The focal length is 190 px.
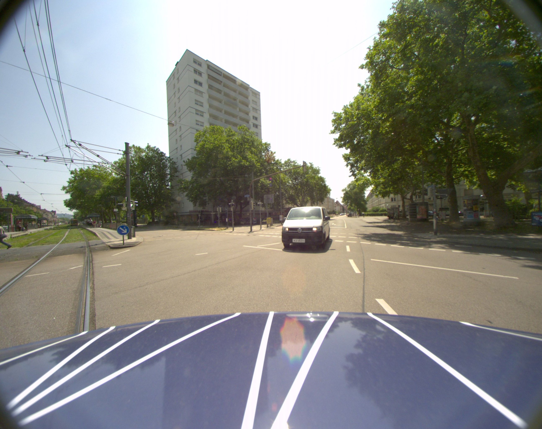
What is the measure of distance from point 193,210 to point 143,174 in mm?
14926

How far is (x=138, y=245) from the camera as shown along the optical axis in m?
12.1

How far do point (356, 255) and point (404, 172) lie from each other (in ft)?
96.1

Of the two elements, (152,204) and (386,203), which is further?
(386,203)

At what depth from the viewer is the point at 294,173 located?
179 feet

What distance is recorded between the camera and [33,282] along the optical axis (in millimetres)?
5483

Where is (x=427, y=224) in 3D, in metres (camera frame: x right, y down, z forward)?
(20.73, 1.00, 25.41)

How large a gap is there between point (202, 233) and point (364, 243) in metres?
16.9

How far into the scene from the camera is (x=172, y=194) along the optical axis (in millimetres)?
53653

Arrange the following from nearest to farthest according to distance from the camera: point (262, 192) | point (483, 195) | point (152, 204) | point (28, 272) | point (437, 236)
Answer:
1. point (28, 272)
2. point (437, 236)
3. point (483, 195)
4. point (262, 192)
5. point (152, 204)

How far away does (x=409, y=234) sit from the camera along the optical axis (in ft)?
51.4

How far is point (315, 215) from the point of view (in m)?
9.79

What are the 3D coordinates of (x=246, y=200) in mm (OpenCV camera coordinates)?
(-7320, -4559, 53810)

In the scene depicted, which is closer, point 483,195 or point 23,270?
point 23,270

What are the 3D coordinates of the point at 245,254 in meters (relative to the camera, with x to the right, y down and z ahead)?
(-1.13, 1.64, 8.22)

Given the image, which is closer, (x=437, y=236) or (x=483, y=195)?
(x=437, y=236)

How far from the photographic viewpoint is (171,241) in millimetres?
14463

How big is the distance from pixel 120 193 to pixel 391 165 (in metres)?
62.7

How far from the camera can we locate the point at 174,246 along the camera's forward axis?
1130cm

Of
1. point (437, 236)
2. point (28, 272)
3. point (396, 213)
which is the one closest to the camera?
point (28, 272)

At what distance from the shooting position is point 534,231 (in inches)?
507

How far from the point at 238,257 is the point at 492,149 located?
28776 millimetres

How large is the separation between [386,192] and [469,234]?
30.3 m
